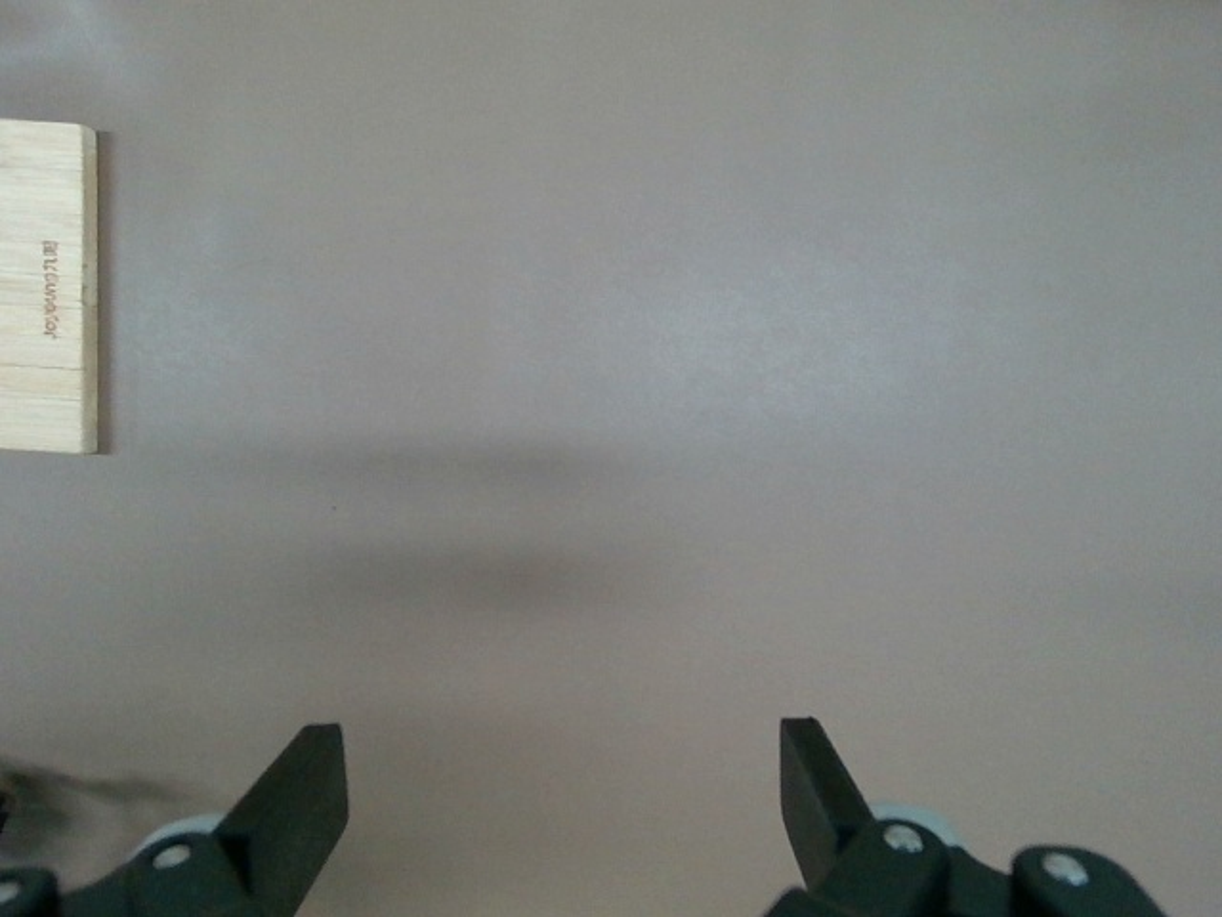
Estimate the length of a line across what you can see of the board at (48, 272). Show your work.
Real size ≈ 23.8 cm
Endpoints: (48, 123), (48, 451)
Size in pixels = 451 - 123 = 328 px
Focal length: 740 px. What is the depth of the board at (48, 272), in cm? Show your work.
Depth = focal length × real size / size in pixels = 740 × 23.8 / 328 = 53.7 cm
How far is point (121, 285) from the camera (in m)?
0.55
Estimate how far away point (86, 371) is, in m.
0.55
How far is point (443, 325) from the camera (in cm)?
54.7
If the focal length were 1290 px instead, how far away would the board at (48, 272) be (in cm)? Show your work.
Depth = focal length × real size / size in pixels = 1290 × 23.8 / 328 = 93.6 cm
